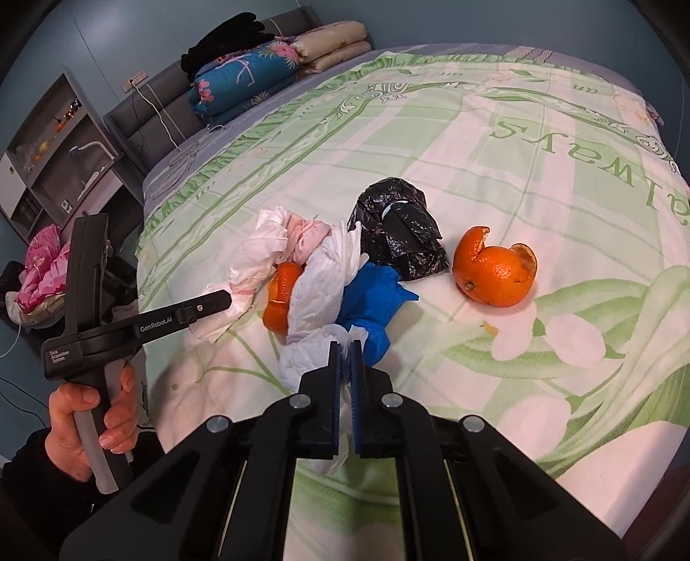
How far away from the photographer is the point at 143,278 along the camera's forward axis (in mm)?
416

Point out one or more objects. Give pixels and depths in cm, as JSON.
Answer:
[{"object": "bed cover", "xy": [496, 143], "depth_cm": 27.1}, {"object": "blue glove", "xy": [373, 302], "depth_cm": 16.9}, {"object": "orange peel", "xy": [280, 298], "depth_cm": 19.7}, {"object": "black bag", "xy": [399, 233], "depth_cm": 19.6}, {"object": "half-peeled orange", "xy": [496, 274], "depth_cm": 15.0}]

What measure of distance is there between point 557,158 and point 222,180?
636 mm

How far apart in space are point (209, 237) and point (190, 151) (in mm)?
1085

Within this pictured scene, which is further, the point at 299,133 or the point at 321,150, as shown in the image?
the point at 299,133

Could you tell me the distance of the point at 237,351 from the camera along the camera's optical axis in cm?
21.8

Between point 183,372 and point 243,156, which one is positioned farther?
point 243,156

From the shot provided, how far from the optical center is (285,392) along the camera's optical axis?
0.602ft

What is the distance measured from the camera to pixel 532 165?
22.8 centimetres

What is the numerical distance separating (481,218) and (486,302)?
96mm

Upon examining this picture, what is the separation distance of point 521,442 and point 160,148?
2.03 m

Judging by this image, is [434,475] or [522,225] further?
[522,225]

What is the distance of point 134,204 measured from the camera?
1206 millimetres

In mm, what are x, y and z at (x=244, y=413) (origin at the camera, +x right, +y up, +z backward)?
(-78, -103, -178)

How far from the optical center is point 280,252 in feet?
0.71

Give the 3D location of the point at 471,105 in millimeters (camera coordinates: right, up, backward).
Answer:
(218, 300, -342)

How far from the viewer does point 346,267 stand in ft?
0.54

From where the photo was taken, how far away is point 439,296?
18.7cm
